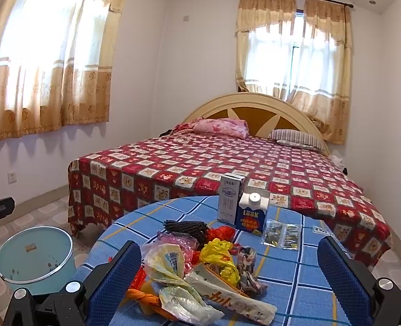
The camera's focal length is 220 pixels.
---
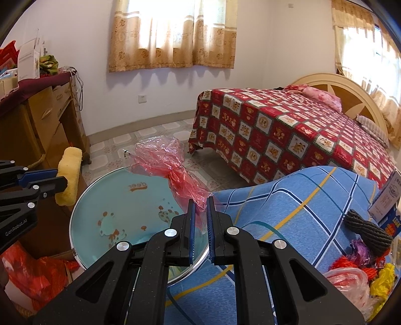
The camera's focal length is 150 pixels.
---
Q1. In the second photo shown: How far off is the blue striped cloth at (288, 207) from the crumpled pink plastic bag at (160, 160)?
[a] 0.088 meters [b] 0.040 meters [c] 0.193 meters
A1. c

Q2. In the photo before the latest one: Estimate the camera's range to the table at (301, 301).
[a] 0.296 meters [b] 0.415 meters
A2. a

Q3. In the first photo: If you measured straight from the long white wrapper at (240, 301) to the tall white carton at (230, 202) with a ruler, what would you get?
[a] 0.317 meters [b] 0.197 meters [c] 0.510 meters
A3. a

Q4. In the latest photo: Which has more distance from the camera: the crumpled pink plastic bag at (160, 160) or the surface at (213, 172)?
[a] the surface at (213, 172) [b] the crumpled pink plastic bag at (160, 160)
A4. a

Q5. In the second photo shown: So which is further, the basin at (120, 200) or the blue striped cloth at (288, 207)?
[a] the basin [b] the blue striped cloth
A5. a

